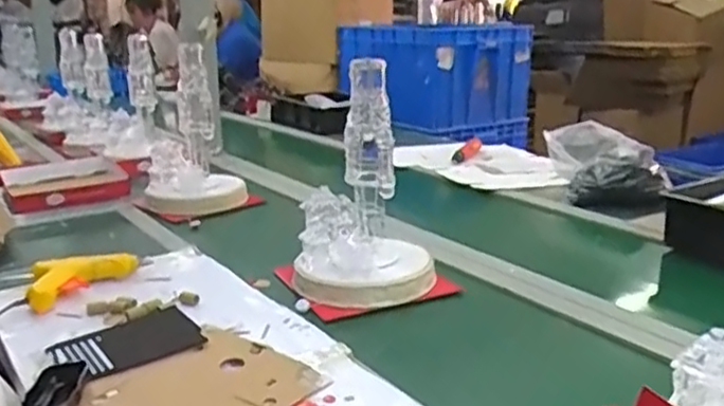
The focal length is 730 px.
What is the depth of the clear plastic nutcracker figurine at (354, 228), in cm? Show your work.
Edges: (352, 60), (410, 302)
Physical span ≈ 35.6 cm
Span in pixels = √((410 - 352)² + (302 - 60)²) = 249 px
Depth = focal length × physical span / span in pixels = 730 × 35.6 / 249 = 104.4 cm
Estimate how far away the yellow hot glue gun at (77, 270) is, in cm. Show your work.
Edges: (28, 304), (137, 256)
Physical span ≈ 17.8 cm
Span in pixels = √((137 - 28)² + (304 - 256)²) = 119 px
Depth = focal length × physical span / span in pixels = 730 × 17.8 / 119 = 109.2 cm
